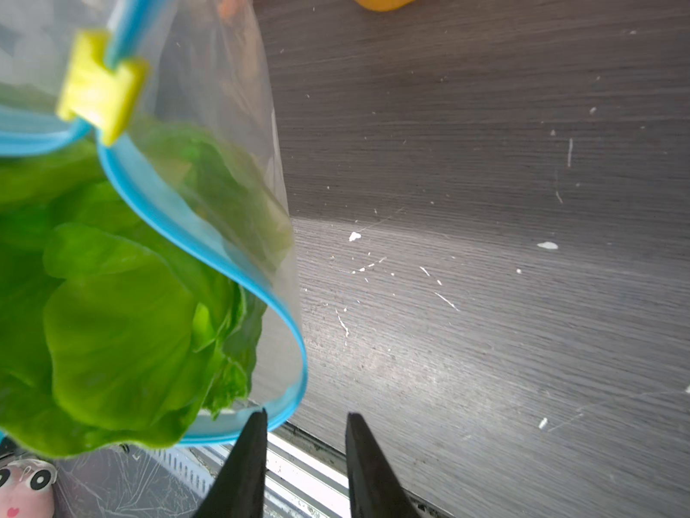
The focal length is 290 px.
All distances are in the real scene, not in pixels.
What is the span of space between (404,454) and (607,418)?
13.9cm

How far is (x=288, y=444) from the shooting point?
302mm

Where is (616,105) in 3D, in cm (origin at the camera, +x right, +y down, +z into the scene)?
(15.8, -8.4, 19.0)

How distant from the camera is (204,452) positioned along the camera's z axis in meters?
0.346

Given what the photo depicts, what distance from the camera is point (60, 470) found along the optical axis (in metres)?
0.494

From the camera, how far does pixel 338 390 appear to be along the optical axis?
0.896ft

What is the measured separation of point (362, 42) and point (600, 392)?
28.8 cm

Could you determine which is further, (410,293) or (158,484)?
(158,484)

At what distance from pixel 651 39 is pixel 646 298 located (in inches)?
5.35

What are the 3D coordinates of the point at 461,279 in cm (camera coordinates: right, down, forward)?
(8.5, 1.4, 22.8)

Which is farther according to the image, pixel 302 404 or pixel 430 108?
pixel 302 404

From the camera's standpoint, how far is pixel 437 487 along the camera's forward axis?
9.49 inches

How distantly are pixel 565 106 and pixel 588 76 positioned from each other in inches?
0.70

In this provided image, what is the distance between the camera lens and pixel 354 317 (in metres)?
0.263

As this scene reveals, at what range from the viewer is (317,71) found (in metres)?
0.260

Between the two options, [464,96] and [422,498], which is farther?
[422,498]

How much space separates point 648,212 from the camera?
0.188m

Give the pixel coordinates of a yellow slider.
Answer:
[99, 87]
